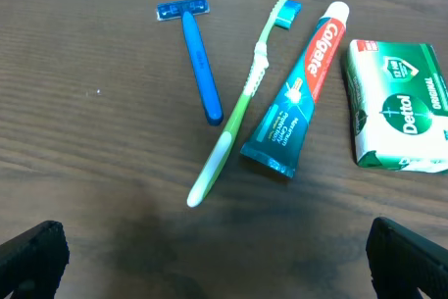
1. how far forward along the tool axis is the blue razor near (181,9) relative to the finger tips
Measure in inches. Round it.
8 in ahead.
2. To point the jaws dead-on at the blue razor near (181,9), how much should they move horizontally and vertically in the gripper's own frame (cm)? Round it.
It's 2 cm to the left and 4 cm up.
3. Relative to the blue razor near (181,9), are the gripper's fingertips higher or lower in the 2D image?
In the 2D image, the gripper's fingertips appear lower than the blue razor near (181,9).
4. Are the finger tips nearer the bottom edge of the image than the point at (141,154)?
Yes.
